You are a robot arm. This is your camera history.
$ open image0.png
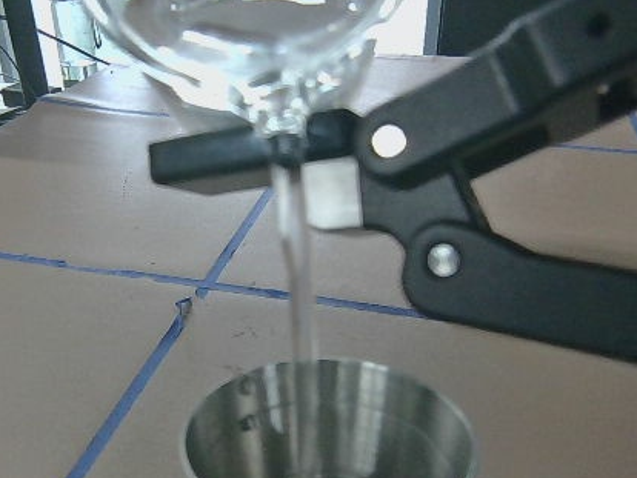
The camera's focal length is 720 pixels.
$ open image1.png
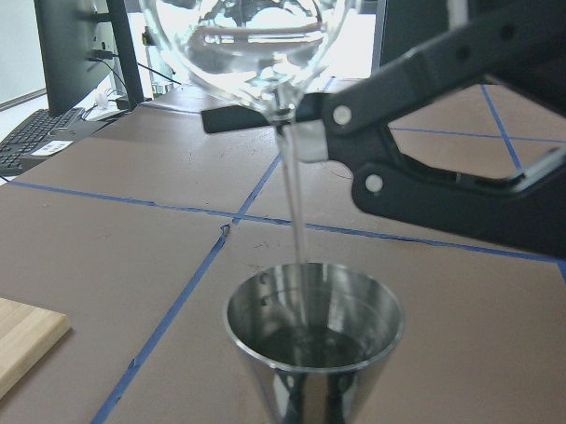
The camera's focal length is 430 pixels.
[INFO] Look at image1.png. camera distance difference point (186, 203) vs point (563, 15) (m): 0.510
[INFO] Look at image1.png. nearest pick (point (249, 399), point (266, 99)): point (266, 99)
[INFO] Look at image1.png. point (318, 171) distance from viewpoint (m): 0.716
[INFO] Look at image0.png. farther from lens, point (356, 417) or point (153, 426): point (153, 426)
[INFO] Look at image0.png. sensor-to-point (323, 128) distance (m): 0.118
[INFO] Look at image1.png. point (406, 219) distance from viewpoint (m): 0.160
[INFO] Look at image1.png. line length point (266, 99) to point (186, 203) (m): 0.482
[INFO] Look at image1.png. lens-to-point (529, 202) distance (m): 0.140
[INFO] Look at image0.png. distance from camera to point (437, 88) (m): 0.107
